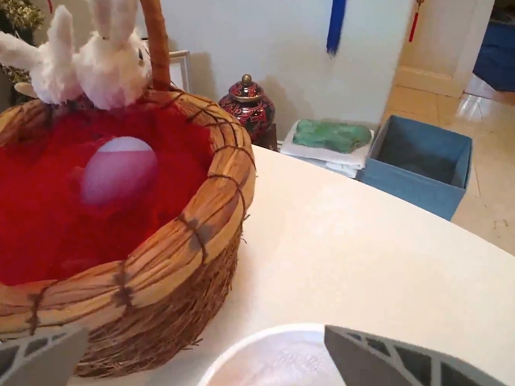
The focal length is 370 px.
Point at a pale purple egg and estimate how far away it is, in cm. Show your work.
Position in the image: (119, 170)
Edges: (83, 173), (156, 166)
Span in the image = √((156 − 83)² + (173 − 166)²) = 73 px
Actual span ≈ 4.2 cm
Depth = focal length × actual span ÷ span in the image = 370 × 4.2 ÷ 73 = 21.3 cm
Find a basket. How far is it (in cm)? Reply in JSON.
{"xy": [143, 307], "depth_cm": 18.0}
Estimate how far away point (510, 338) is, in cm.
26.1
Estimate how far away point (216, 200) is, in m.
0.20
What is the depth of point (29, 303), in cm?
16.2
